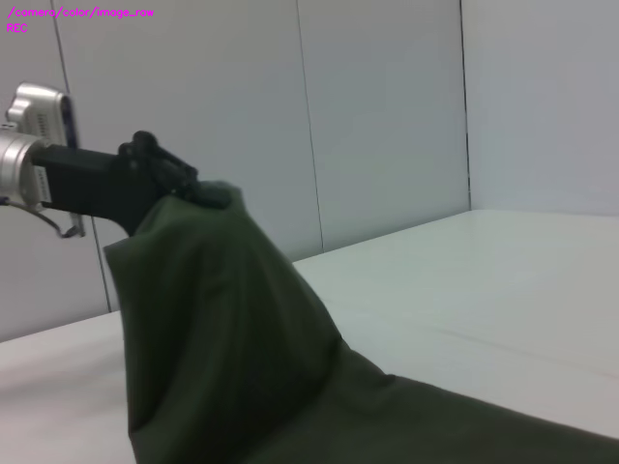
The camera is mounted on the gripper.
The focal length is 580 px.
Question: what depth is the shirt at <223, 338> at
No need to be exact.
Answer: 43 centimeters.

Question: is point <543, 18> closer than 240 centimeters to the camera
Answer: Yes.

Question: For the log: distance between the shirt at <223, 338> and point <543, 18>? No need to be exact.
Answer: 92 centimeters.

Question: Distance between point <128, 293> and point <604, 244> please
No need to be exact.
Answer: 71 centimeters.

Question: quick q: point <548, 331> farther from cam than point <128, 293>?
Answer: Yes.

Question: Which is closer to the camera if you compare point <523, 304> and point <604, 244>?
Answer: Point <523, 304>.

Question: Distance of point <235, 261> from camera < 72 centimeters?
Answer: Yes.

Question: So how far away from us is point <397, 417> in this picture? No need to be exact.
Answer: 43 centimeters.

